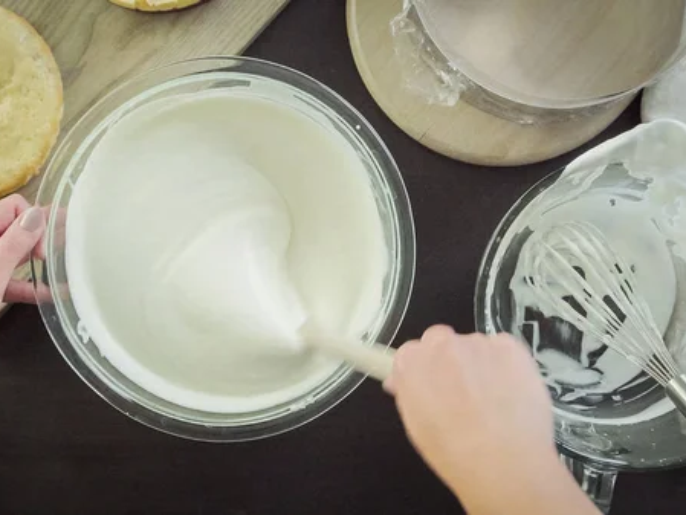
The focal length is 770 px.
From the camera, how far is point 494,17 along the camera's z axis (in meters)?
0.84

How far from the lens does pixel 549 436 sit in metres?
0.57

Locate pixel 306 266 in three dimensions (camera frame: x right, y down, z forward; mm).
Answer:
(-34, 8, 707)

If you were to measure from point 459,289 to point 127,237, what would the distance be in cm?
35

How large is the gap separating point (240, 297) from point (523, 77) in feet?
1.30

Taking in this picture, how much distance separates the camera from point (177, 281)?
67 cm

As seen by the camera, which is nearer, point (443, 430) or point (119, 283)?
point (443, 430)

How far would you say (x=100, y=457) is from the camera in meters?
0.83

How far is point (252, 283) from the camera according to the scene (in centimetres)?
67

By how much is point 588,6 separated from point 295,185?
0.39 meters

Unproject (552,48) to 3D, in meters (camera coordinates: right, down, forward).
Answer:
(0.22, -0.22, 0.83)

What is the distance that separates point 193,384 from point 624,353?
0.39 m

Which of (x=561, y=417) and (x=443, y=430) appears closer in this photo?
(x=443, y=430)

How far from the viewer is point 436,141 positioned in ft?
2.58

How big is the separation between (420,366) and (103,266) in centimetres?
30

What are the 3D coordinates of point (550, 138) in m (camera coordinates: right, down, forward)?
(0.21, -0.12, 0.79)

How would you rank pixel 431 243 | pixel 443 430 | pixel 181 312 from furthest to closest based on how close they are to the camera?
pixel 431 243
pixel 181 312
pixel 443 430

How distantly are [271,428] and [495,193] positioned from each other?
341 mm

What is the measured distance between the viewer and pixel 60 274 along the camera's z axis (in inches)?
27.1

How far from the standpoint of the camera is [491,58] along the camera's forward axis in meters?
0.83

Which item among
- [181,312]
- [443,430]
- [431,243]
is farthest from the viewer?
[431,243]

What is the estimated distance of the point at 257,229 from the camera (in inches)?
27.0
